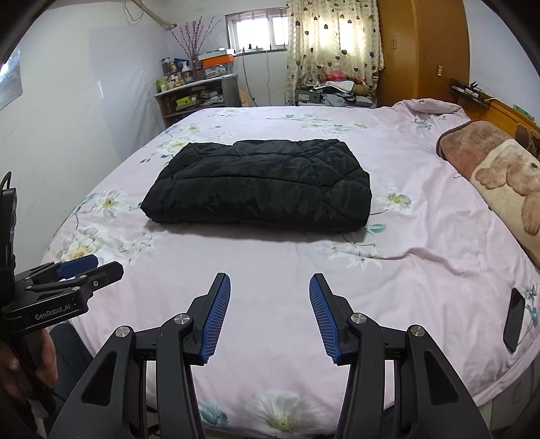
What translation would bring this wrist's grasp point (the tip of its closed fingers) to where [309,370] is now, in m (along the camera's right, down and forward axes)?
(0.052, 0.151, 0.088)

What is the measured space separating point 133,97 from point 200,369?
6.113 ft

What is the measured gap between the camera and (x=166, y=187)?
40.6cm

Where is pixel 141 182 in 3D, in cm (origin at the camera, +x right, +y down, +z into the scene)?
(-40.1, -13.8, 55.6)

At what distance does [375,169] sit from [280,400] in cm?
59.7

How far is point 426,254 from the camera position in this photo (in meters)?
0.309

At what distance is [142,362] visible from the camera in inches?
2.39

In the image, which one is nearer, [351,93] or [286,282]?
[286,282]

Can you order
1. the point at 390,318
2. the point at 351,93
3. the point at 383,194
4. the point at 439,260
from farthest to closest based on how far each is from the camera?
the point at 351,93 > the point at 383,194 > the point at 439,260 > the point at 390,318

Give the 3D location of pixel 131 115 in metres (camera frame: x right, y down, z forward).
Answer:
(-1.100, -0.881, 1.208)

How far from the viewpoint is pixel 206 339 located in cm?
6.8

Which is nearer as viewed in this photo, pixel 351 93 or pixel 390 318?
pixel 390 318

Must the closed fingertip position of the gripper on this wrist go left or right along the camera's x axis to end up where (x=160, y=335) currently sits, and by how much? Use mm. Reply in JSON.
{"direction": "left", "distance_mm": 42}

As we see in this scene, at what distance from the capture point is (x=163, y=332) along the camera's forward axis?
65 mm

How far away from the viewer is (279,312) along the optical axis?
28.5 centimetres

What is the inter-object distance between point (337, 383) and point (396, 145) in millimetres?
807

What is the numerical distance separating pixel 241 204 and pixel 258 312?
186 millimetres

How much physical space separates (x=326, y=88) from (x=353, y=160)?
4.847 feet

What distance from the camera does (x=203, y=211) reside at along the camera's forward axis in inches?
14.93

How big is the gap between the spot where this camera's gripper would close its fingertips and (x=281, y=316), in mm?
179

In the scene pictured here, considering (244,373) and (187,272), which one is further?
(187,272)

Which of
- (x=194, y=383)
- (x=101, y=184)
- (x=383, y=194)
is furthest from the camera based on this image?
(x=101, y=184)

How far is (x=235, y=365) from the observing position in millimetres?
230

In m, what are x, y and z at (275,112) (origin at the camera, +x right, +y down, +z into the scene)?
(0.036, -0.616, 1.011)

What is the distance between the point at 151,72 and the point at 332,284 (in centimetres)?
213.5

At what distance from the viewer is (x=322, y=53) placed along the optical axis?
4.509ft

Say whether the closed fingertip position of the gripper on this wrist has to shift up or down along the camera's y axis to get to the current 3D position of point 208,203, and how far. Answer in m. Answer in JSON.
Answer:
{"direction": "up", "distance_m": 0.078}
